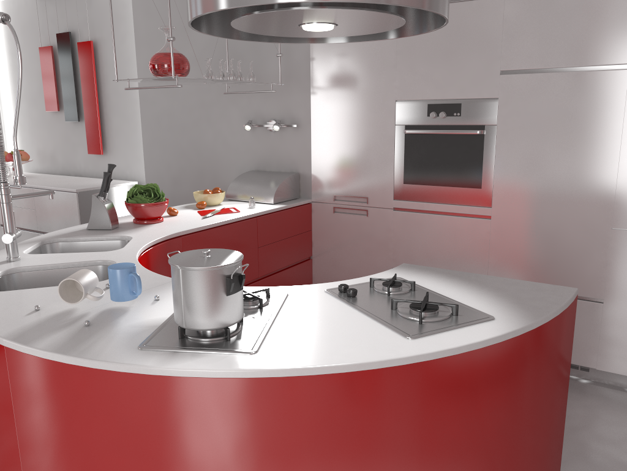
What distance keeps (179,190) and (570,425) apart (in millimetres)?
3166

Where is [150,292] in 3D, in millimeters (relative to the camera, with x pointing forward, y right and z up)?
(1754, -525, -185)

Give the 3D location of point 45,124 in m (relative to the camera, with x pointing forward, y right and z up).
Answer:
(5.50, -2.71, 1.12)

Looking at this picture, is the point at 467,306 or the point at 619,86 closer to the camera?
the point at 467,306

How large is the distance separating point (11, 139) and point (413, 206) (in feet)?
15.6

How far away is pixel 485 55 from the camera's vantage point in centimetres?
292

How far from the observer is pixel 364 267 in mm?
3562

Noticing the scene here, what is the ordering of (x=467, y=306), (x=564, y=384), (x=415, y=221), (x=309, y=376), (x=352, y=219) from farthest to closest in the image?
(x=352, y=219) → (x=415, y=221) → (x=564, y=384) → (x=467, y=306) → (x=309, y=376)

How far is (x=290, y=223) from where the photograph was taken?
11.5ft

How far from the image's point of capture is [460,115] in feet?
9.99

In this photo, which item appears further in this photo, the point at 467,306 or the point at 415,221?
the point at 415,221

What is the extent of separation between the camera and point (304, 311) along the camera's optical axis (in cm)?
158

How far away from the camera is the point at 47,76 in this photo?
524 centimetres

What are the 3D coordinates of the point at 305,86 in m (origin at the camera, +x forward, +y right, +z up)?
(3.55, -0.05, 0.97)

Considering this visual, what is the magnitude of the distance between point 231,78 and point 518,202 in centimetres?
180

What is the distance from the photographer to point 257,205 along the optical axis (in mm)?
3466

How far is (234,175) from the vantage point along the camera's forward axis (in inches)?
158

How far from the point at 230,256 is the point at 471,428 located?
0.76 m

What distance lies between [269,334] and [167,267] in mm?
1355

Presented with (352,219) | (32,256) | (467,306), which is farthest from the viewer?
(352,219)

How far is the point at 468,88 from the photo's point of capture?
2997 millimetres

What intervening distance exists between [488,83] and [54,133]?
4350mm

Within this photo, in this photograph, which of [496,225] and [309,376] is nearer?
[309,376]
